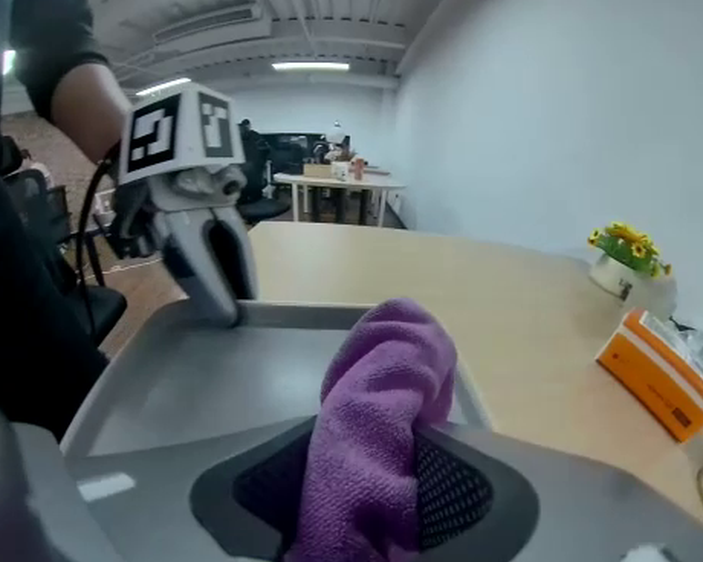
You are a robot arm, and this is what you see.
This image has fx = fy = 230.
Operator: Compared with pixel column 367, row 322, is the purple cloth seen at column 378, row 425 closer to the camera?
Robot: Yes
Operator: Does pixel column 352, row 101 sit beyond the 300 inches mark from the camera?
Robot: No
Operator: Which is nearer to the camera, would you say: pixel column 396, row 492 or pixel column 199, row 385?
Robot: Pixel column 396, row 492
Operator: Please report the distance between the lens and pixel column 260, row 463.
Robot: Roughly 2.2 inches
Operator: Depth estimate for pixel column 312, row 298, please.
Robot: Roughly 10.5 inches
